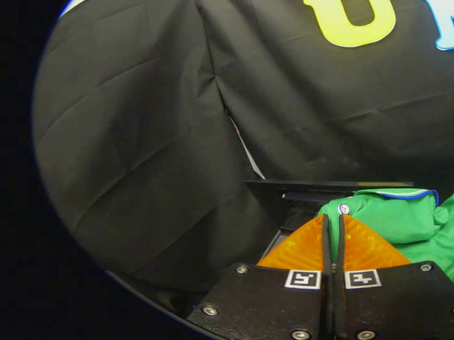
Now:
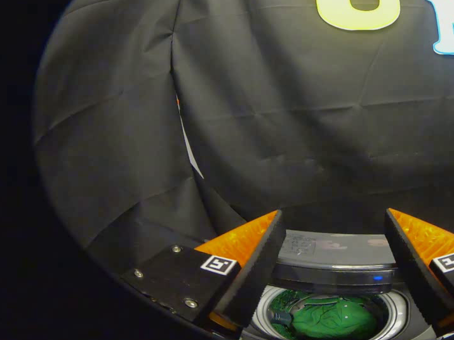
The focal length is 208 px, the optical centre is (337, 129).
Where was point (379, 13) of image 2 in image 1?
[377, 24]
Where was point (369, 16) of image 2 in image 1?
[369, 29]
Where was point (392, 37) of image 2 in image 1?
[395, 43]
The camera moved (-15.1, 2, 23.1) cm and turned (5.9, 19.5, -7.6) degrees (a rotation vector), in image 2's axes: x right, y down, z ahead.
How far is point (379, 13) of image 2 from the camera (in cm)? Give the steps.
In image 1: (377, 24)
Lens distortion: too large to triangulate
Estimated depth ≈ 48.1 cm
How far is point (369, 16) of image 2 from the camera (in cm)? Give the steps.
In image 1: (369, 29)
Lens distortion: too large to triangulate
Estimated depth ≈ 48.3 cm
